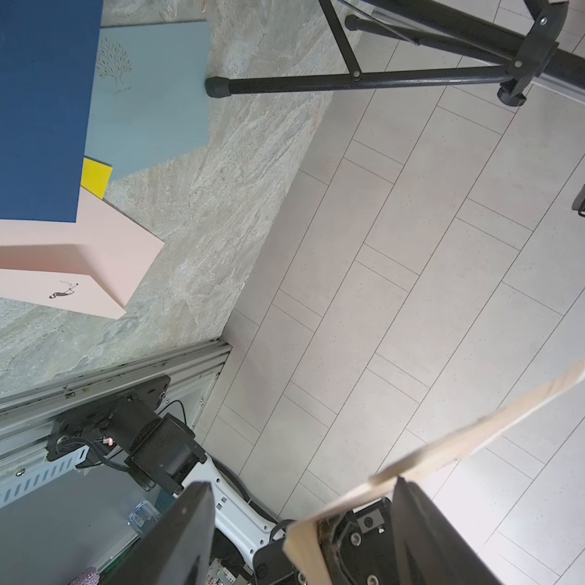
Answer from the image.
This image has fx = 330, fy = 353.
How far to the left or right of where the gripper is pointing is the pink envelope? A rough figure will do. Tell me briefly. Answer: Roughly 0.22 m to the left for the pink envelope.
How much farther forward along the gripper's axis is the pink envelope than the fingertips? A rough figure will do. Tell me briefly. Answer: About 0.24 m, forward only.
